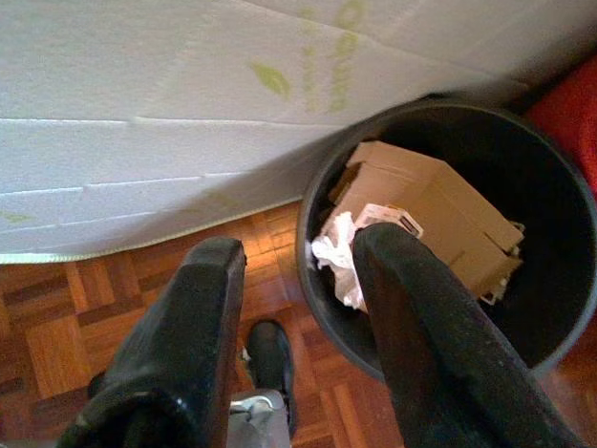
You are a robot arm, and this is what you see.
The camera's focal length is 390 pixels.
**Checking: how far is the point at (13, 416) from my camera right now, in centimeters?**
It's roughly 66.4 centimeters from the lens.

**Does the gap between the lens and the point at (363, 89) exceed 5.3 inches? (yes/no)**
yes

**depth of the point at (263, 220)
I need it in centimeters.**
It's roughly 65.3 centimeters from the lens.

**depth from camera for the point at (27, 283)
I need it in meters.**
That's 0.660 meters.

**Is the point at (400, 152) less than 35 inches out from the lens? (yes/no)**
yes

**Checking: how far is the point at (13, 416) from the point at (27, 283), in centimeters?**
About 23.3 centimeters.

